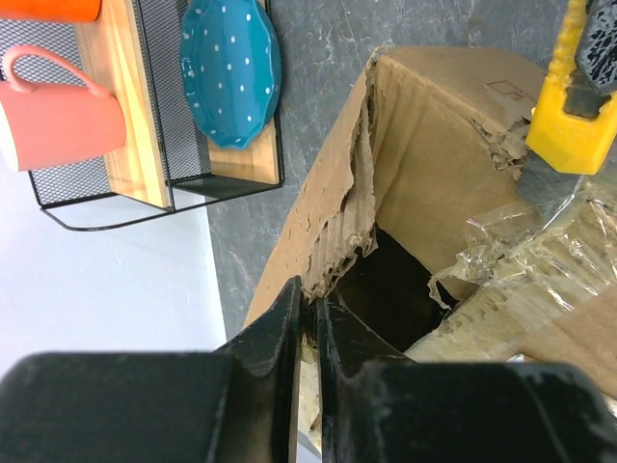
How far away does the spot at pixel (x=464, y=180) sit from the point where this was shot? 150 mm
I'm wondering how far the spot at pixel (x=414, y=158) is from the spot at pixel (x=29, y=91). 365 mm
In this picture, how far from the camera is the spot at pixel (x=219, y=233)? 662 mm
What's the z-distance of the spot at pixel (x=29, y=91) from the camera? 341 mm
